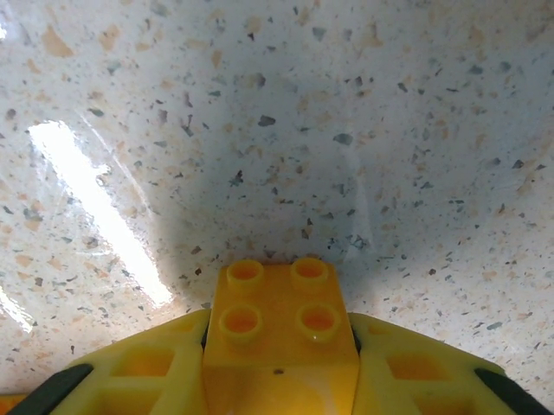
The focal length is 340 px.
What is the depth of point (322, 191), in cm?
8.5
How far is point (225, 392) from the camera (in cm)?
6.6
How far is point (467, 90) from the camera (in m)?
0.077
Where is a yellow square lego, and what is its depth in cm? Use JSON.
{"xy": [281, 354], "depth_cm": 6.7}
